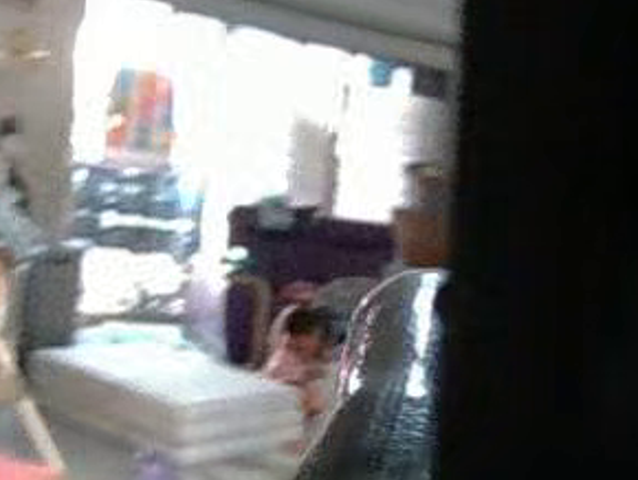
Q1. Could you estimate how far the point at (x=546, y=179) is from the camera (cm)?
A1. 5.0 centimetres.

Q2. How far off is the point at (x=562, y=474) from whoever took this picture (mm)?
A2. 53 millimetres.

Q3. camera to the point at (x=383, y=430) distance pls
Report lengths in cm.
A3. 7.3 centimetres.

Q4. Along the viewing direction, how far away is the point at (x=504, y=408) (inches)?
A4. 2.1 inches.

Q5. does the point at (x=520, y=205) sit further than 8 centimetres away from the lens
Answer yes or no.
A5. No.

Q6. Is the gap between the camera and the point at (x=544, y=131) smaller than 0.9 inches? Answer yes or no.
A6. No.

